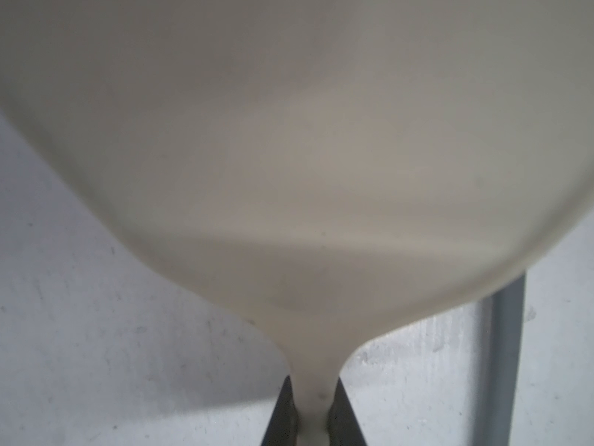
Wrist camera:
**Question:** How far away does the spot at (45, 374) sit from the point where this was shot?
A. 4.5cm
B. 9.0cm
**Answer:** B.

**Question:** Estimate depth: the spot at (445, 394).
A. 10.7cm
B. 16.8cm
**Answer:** A.

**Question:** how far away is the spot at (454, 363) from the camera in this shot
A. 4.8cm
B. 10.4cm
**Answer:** B.

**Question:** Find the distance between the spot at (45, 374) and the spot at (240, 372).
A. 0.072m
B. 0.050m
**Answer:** A.

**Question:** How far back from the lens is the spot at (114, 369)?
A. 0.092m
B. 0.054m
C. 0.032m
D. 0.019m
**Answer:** A.

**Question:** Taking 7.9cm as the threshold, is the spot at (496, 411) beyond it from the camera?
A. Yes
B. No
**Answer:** A.

